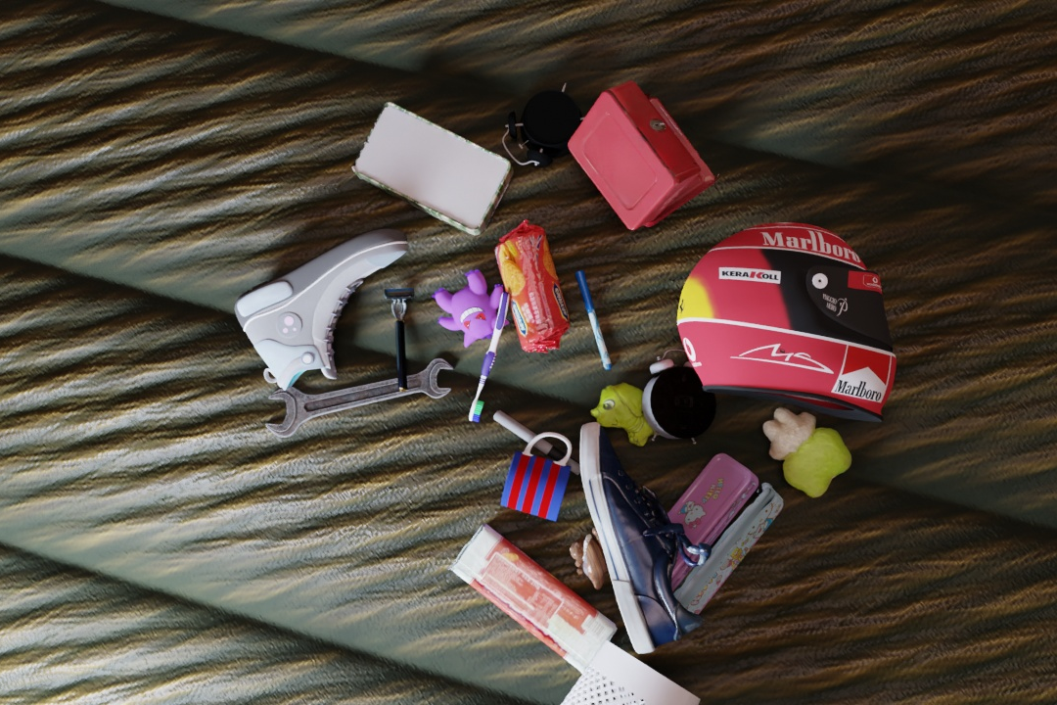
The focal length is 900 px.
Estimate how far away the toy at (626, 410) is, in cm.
120.3
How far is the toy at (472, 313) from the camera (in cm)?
122.3
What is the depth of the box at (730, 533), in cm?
118.0
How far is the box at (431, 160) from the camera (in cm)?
124.9
